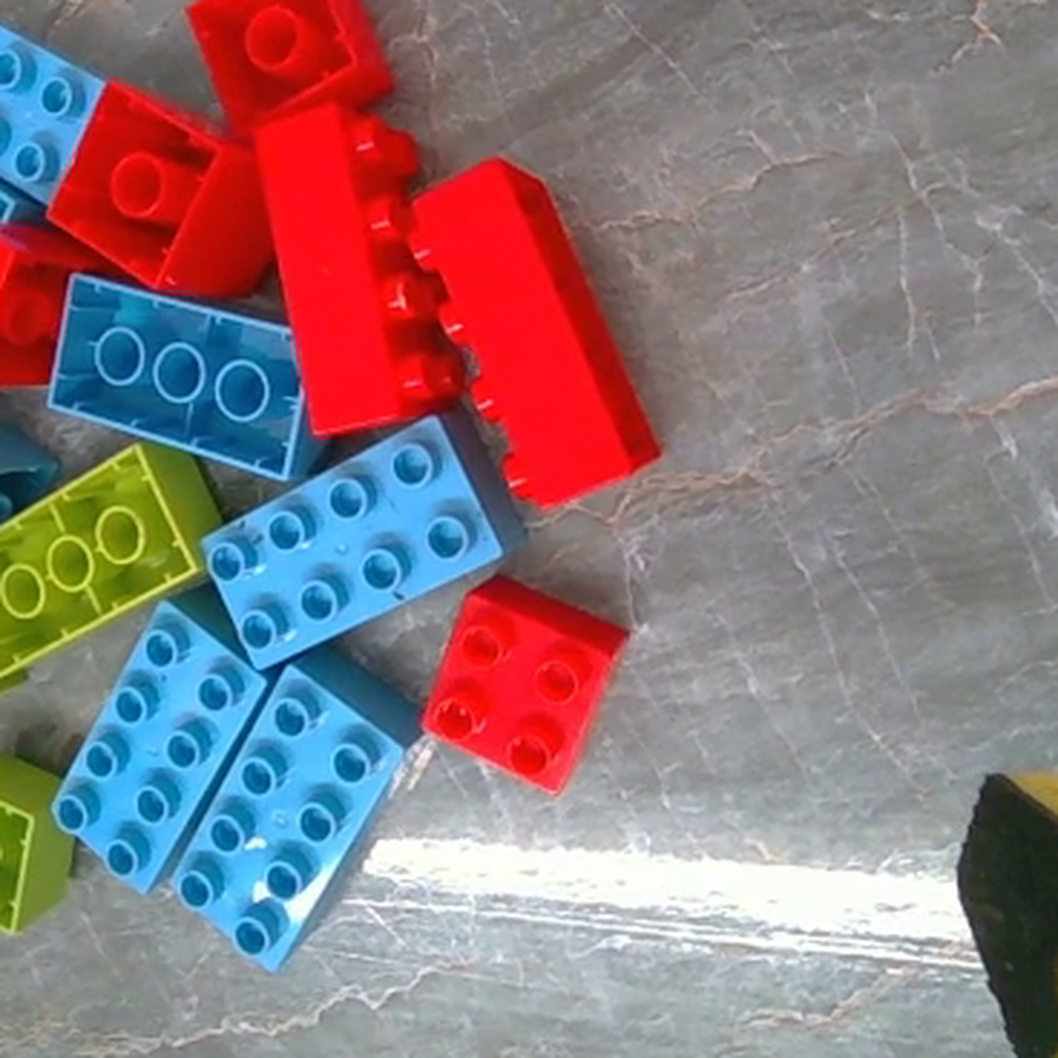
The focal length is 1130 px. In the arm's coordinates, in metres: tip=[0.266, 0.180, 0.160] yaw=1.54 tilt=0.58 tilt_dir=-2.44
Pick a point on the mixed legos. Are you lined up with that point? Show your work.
Mixed legos: pixel (222, 412)
Spot straight below the gripper: (699, 557)
Offset right in the image ≈ -0.102 m
Offset up in the image ≈ 0.028 m
Image right, in the arm's axes = (cos(yaw), sin(yaw)) = (cos(1.54), sin(1.54)) = (0.031, 1.000)
Image up, in the arm's axes = (-sin(yaw), cos(yaw)) = (-1.000, 0.031)
Move = offset right × image right + offset up × image up = -0.102 × (0.031, 1.000) + 0.028 × (-1.000, 0.031) = (-0.031, -0.101) m
Goal = tip + move = (0.266, 0.180) + (-0.031, -0.101) = (0.235, 0.079) m
Distance to move = √((-0.031)² + (-0.101)²) = 0.106 m
Lined up (within 0.02 m)? 0.106 ≥ 0.02, so no
